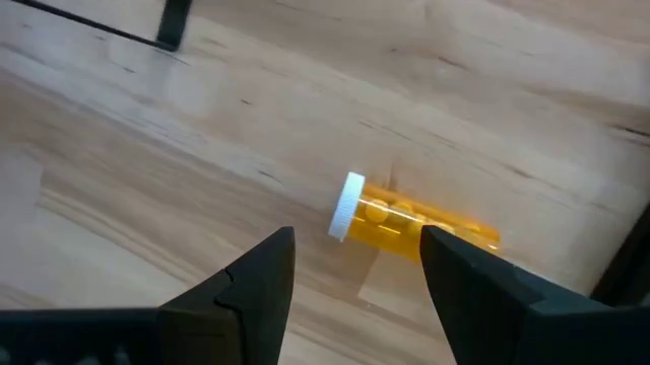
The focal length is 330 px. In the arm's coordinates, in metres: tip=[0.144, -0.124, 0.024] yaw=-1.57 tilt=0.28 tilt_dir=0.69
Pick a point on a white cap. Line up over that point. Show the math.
White cap: at (348, 206)
Spot straight below the gripper: (370, 217)
Gap right in the picture ≈ -0.007 m
Gap up in the picture ≈ 0.007 m
Picture right, in the arm's axes = (cos(yaw), sin(yaw)) = (cos(-1.57), sin(-1.57)) = (0.001, -1.000)
Picture up, in the arm's axes = (-sin(yaw), cos(yaw)) = (1.000, 0.001)
Move = gap right * picture right + gap up * picture up = -0.007 * (0.001, -1.000) + 0.007 * (1.000, 0.001) = (0.007, 0.007) m
New position = tip + move = (0.144, -0.124) + (0.007, 0.007) = (0.151, -0.117) m
Length of the move = sqrt(0.007^2 + 0.007^2) = 0.010 m
Lined up before the move (within 0.02 m)? 0.010 < 0.02, so yes
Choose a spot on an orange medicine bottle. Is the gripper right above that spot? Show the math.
Orange medicine bottle: at (390, 220)
Spot straight below the gripper: (370, 217)
Gap right in the picture ≈ 0.008 m
Gap up in the picture ≈ -0.001 m
Picture right, in the arm's axes = (cos(yaw), sin(yaw)) = (cos(-1.57), sin(-1.57)) = (0.001, -1.000)
Picture up, in the arm's axes = (-sin(yaw), cos(yaw)) = (1.000, 0.001)
Move = gap right * picture right + gap up * picture up = 0.008 * (0.001, -1.000) + (-0.001) * (1.000, 0.001) = (-0.001, -0.008) m
New position = tip + move = (0.144, -0.124) + (-0.001, -0.008) = (0.143, -0.132) m
Length of the move = sqrt((-0.001)^2 + (-0.008)^2) = 0.008 m
Lined up (within 0.02 m)? 0.008 < 0.02, so yes
